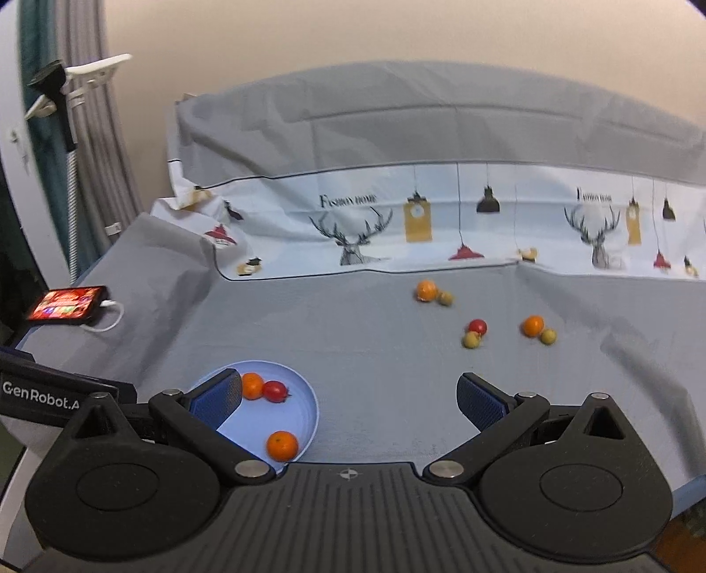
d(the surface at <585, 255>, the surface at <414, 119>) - 20.0 in
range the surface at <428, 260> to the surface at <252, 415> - 18.4 in
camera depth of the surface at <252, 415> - 16.1 in
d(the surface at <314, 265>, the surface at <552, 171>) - 23.3 in
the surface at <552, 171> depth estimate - 24.2 in
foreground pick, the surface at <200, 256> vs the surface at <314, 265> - the surface at <200, 256>
